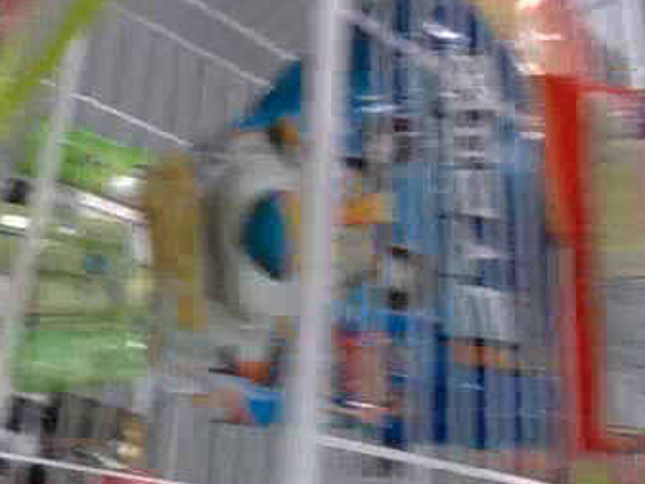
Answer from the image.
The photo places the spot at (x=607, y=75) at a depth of 47.3 cm.
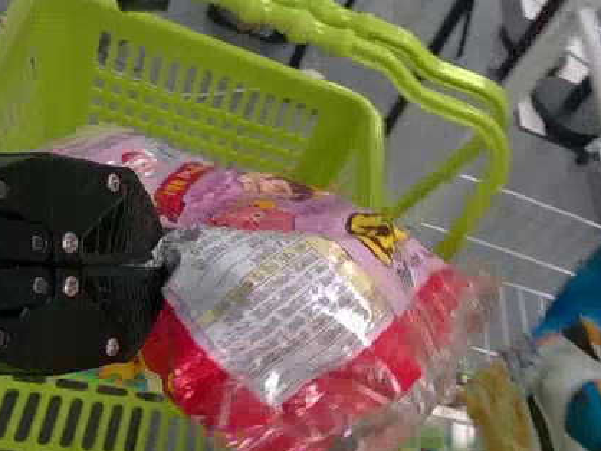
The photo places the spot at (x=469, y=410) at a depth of 48.3 cm.
